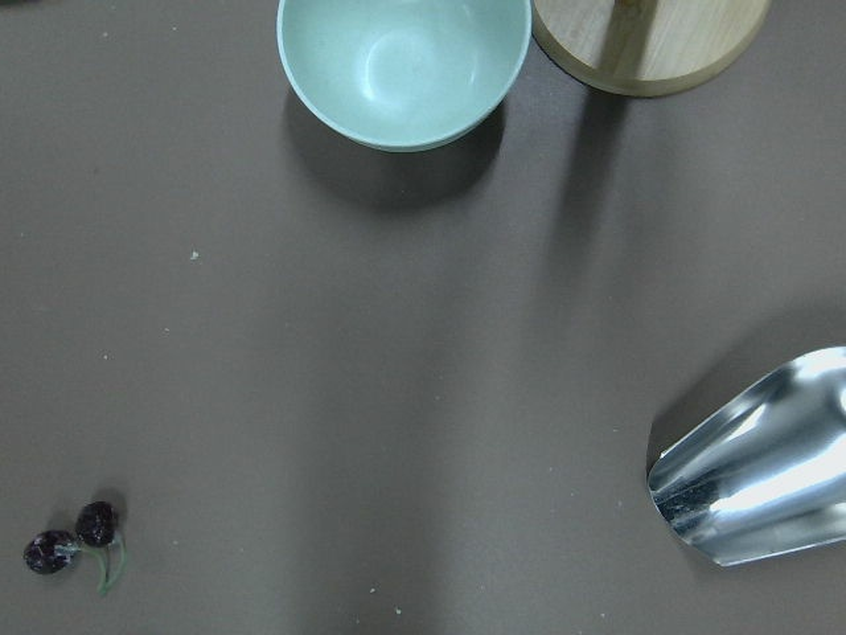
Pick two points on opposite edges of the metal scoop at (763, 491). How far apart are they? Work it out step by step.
Real size ≈ 9.2 cm
Edge pixels: (741, 394), (778, 555)
Size in the image = √((778 − 741)² + (555 − 394)²) = 165 px
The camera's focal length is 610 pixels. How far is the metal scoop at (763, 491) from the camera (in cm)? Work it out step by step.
Depth = focal length × real size ÷ size in the image = 610 × 9.2 ÷ 165 = 34.0 cm
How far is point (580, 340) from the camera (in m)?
0.363
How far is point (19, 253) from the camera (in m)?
0.389
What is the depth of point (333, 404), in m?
0.370
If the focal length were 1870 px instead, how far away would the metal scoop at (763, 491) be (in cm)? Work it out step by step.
Depth = focal length × real size ÷ size in the image = 1870 × 9.2 ÷ 165 = 104.3 cm
